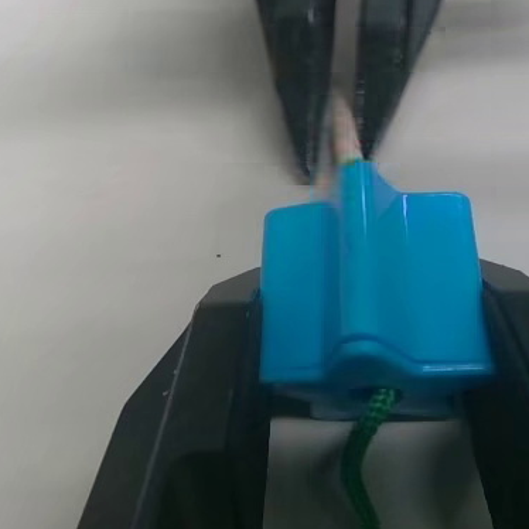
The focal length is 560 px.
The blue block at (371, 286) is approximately 3.1 centimetres in width.
